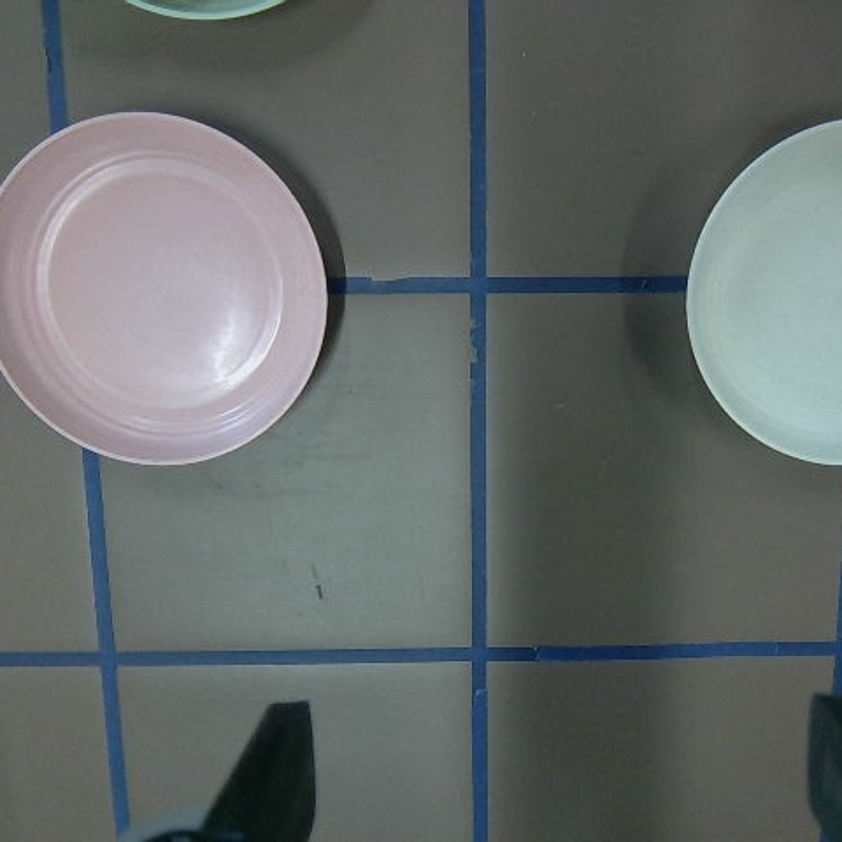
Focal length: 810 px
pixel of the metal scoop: Metal scoop not visible.
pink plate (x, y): (151, 285)
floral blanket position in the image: Floral blanket not found.
